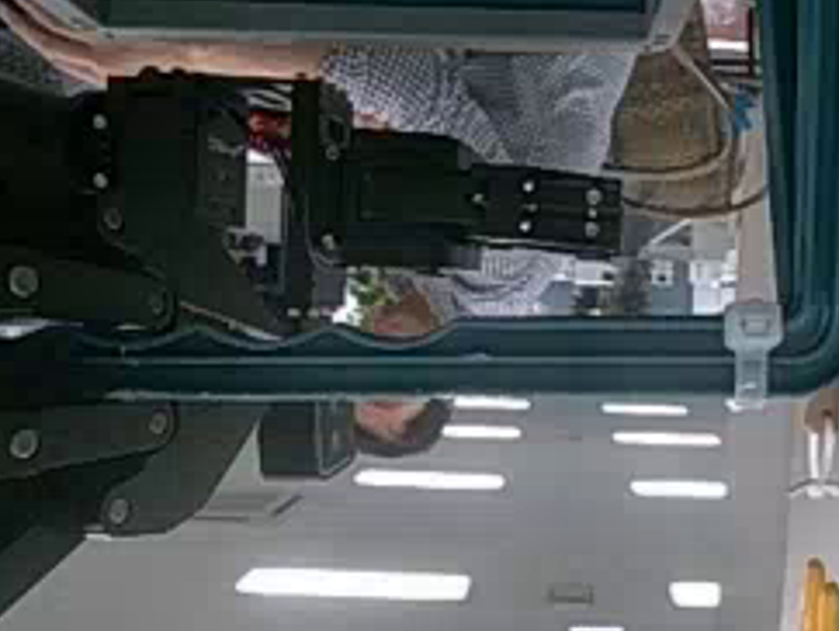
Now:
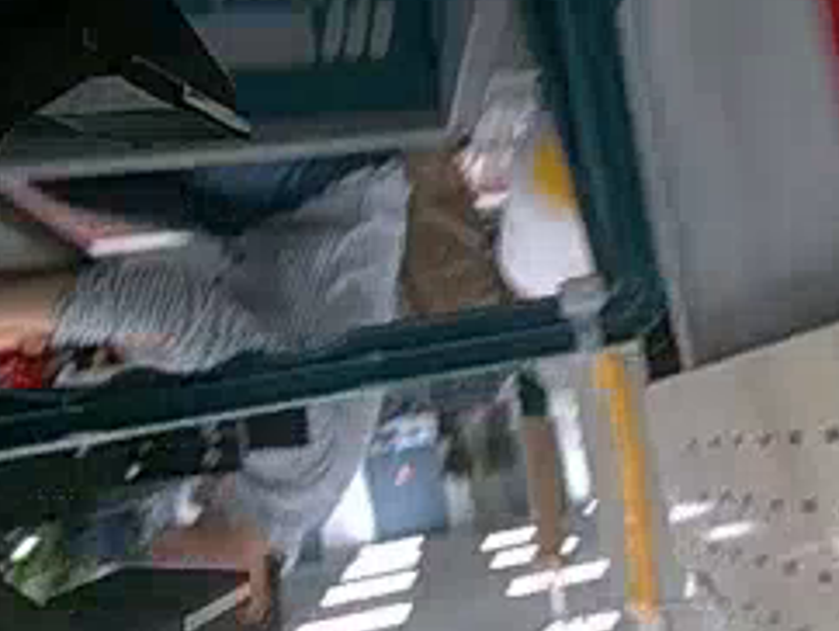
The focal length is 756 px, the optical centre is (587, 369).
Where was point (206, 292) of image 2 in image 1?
[451, 82]
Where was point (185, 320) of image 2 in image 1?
[430, 106]
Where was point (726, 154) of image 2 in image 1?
out of view
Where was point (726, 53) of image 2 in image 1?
out of view
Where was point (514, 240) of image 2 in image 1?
out of view
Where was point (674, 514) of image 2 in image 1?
out of view
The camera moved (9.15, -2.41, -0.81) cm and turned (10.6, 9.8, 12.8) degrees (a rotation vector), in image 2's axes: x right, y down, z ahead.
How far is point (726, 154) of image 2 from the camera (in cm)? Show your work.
Match in image 1: out of view, so can't triangulate
Depth by eye ≈ 39.7 cm
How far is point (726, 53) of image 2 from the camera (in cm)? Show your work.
Match in image 1: out of view, so can't triangulate
Depth by eye ≈ 38.0 cm
